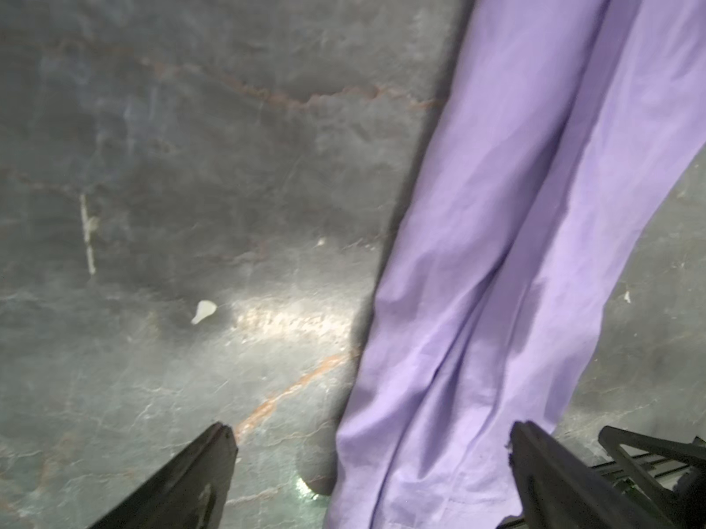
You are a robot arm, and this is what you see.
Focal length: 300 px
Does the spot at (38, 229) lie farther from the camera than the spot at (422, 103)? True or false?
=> False.
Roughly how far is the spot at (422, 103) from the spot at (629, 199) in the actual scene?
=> 14.3 centimeters.
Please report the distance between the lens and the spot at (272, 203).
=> 12.4 centimeters.
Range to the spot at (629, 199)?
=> 16.9 centimeters.
